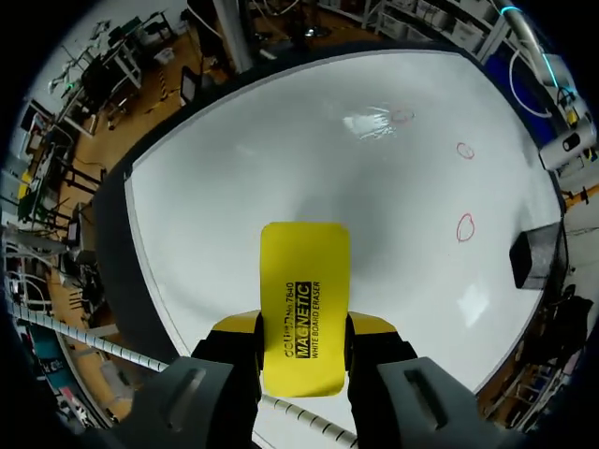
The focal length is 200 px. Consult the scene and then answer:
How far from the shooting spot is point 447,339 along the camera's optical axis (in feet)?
0.513

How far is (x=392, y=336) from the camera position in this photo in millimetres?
70

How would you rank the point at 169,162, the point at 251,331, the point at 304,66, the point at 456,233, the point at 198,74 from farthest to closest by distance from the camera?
the point at 198,74, the point at 304,66, the point at 169,162, the point at 456,233, the point at 251,331

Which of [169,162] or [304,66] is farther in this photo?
[304,66]

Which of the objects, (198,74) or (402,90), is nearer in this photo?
(402,90)

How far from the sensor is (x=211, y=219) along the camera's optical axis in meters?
0.186

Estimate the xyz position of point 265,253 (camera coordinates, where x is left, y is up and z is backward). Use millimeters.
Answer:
(19, -12, -96)

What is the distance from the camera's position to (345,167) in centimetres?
19.1

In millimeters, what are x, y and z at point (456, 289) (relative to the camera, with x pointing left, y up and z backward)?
(-171, -69, -166)

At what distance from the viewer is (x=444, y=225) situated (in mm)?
179

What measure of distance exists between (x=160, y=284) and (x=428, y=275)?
0.293 m

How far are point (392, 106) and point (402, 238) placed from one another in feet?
0.580

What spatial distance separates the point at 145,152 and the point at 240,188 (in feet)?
0.627

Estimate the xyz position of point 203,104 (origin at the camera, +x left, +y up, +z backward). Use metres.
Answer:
(0.147, 0.182, -0.218)

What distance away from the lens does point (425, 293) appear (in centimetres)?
16.8

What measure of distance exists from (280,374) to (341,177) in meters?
0.174

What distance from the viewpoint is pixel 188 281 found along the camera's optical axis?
0.176m

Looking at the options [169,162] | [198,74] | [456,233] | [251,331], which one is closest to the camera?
[251,331]

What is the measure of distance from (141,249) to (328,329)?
23.6cm

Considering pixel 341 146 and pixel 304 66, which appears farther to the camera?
pixel 304 66

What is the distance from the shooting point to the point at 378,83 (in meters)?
0.215

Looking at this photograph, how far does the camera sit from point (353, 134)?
198 millimetres

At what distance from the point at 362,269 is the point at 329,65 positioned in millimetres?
294
